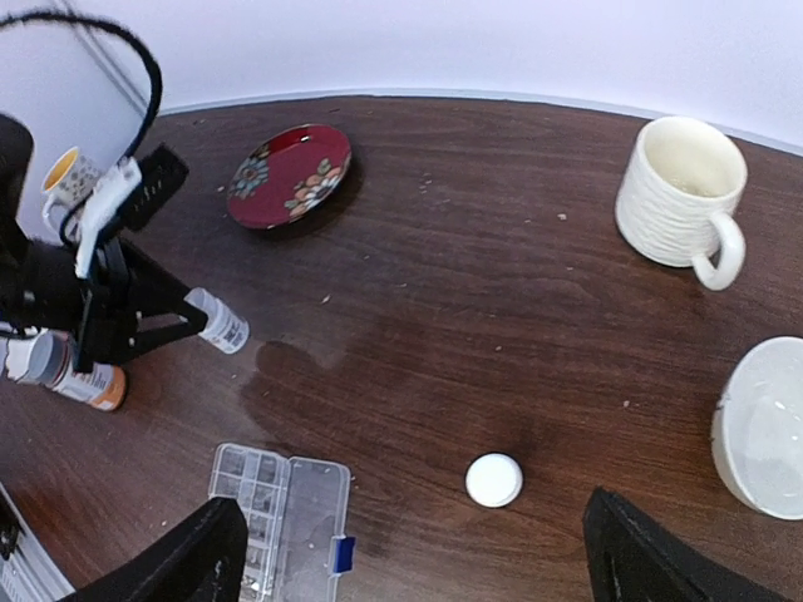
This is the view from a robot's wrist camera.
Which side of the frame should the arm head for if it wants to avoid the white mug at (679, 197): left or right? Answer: Left.
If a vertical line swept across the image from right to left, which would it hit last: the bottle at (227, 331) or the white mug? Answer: The bottle.
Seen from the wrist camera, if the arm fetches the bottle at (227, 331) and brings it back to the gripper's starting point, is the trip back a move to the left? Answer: No.
